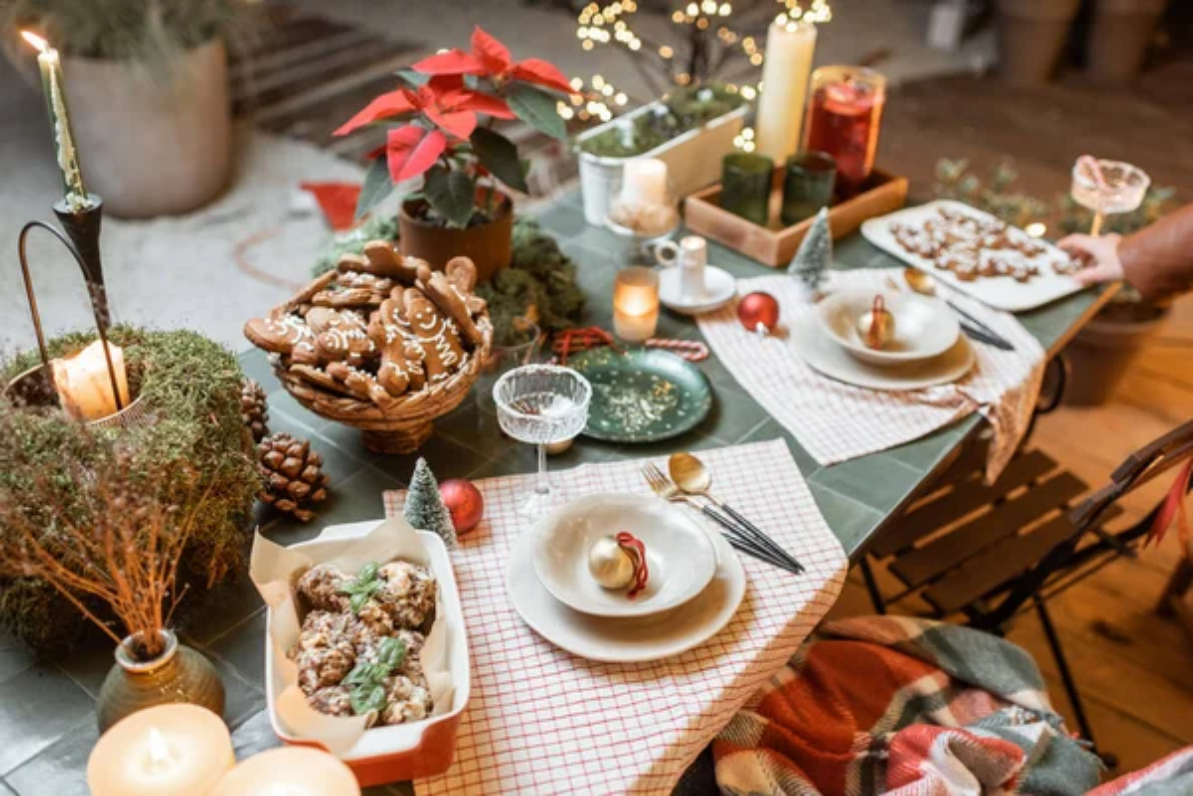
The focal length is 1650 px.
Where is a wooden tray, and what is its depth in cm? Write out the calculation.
Pixel: (788, 237)
Opposite edges: (688, 229), (905, 201)
Size in the image = sqrt((905 - 688)**2 + (229 - 201)**2) = 219 px
Real size ~ 31.7 cm
Distance = focal length * real size / size in the image = 1650 * 31.7 / 219 = 238.8 cm
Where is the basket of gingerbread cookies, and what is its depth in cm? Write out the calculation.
Pixel: (380, 343)
Opposite edges: (255, 345), (492, 331)
Size in the image = sqrt((492 - 255)**2 + (345 - 331)**2) = 237 px
Real size ~ 26.6 cm
Distance = focal length * real size / size in the image = 1650 * 26.6 / 237 = 185.2 cm
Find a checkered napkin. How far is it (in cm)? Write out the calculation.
Pixel: (861, 408)
Opposite edges: (714, 353), (1032, 404)
Size in the image = sqrt((1032 - 714)**2 + (404 - 353)**2) = 322 px
Real size ~ 40.2 cm
Distance = focal length * real size / size in the image = 1650 * 40.2 / 322 = 206.0 cm
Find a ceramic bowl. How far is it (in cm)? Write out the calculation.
Pixel: (609, 518)
Opposite edges: (533, 548), (714, 560)
Size in the image = sqrt((714 - 533)**2 + (560 - 548)**2) = 181 px
Real size ~ 19.2 cm
Distance = focal length * real size / size in the image = 1650 * 19.2 / 181 = 175.0 cm
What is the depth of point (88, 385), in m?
1.69
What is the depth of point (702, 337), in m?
2.18
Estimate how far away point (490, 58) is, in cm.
204.8
